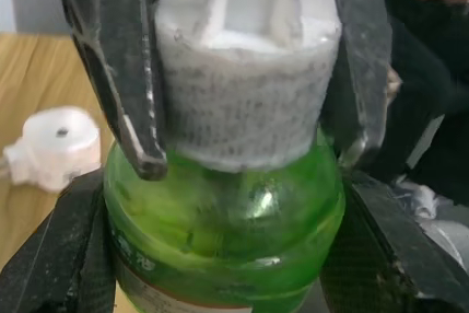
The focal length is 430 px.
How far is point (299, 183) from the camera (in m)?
0.065
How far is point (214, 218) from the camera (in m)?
0.060
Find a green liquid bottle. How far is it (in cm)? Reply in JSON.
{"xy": [222, 252], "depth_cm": 6.0}
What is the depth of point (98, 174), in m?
0.081
